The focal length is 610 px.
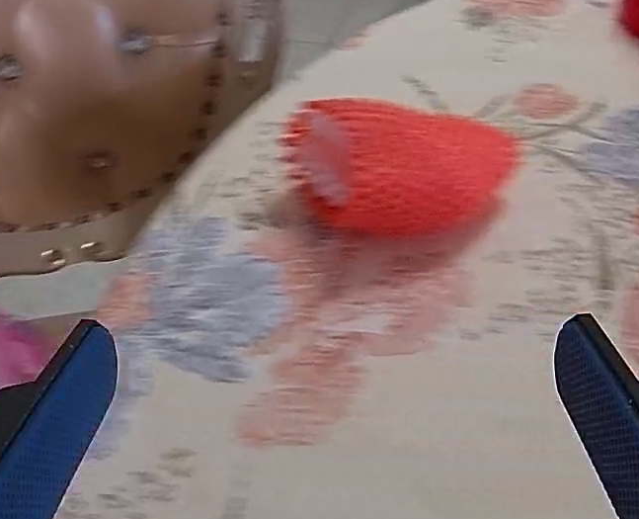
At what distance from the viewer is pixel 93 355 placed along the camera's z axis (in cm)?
10.9

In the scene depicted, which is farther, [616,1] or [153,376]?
[616,1]

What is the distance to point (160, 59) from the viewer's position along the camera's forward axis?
1.659ft

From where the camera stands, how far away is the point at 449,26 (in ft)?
1.703

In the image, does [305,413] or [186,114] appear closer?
[305,413]

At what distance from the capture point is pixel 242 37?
0.521 meters

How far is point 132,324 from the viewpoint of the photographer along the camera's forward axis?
0.984 ft

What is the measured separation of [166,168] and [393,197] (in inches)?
14.20

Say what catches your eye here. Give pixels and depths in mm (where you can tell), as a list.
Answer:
- table (433, 502): 236 mm
- orange foam fruit net (403, 161)

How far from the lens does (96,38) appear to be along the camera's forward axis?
46.7 cm

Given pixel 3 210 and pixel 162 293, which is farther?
pixel 3 210

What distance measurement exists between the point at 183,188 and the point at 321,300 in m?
0.124

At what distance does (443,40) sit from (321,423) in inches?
14.54

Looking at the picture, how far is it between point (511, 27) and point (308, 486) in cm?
45.5

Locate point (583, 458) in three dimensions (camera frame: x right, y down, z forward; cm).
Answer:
(11.5, 9.2, 24.3)

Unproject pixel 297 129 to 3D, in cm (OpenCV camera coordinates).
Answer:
(-1.2, -7.1, 33.1)

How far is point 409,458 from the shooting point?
0.250 metres

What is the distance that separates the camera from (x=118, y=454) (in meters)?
0.251
